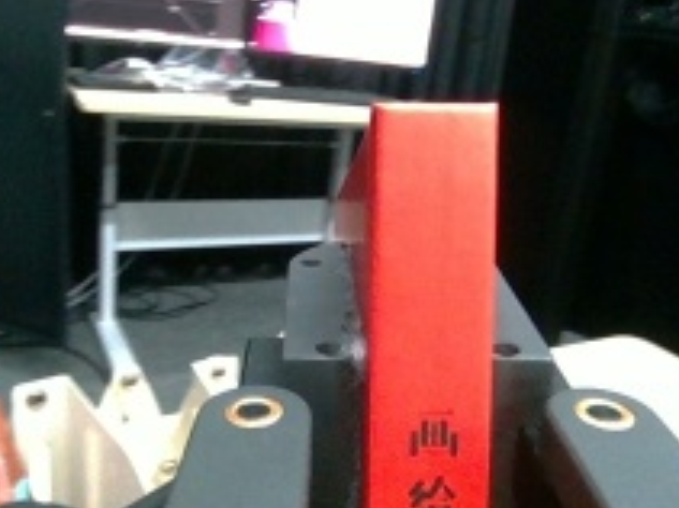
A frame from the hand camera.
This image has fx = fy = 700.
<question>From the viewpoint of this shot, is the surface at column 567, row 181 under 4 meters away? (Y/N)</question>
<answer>Y.</answer>
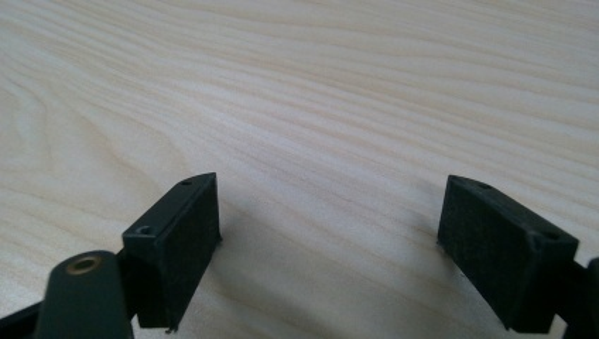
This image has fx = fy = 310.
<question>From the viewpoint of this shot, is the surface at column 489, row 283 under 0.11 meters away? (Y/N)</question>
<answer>Y.</answer>
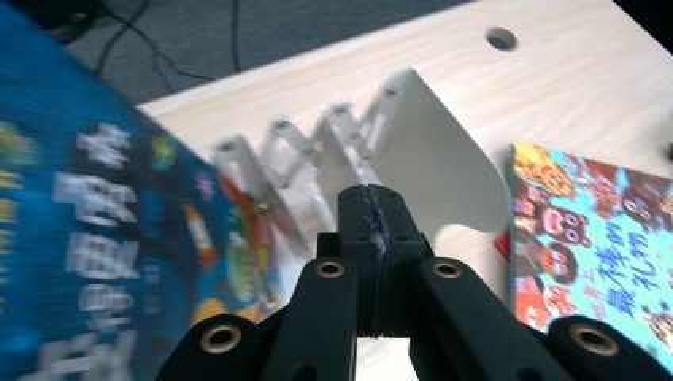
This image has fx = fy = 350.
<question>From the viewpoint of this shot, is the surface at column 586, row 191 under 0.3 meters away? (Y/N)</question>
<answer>N.</answer>
